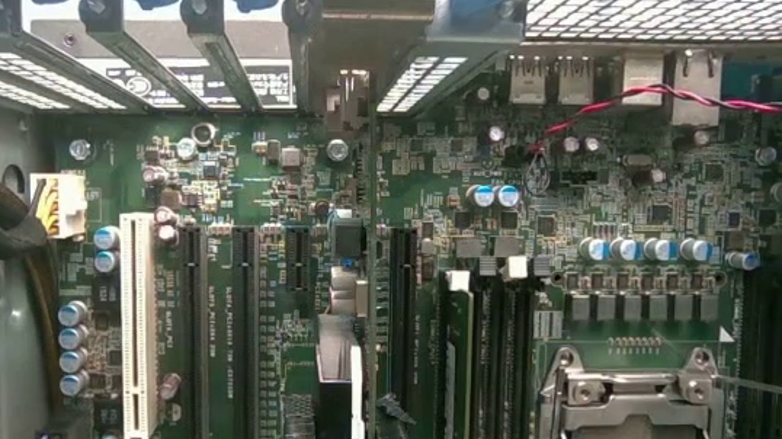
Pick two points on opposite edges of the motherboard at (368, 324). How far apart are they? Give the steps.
Real size ~ 27.2 cm
Opposite edges: (65, 350), (743, 294)
Size in pixels = sqrt((743 - 65)**2 + (350 - 294)**2) = 680 px
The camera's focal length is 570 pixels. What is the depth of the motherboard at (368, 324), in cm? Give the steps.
Distance from the camera = focal length * real size / size in pixels = 570 * 27.2 / 680 = 22.8 cm
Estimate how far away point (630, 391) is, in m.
0.228
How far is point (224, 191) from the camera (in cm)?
22.4
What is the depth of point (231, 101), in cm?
20.8
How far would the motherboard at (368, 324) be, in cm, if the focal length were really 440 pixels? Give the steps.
Distance from the camera = focal length * real size / size in pixels = 440 * 27.2 / 680 = 17.6 cm
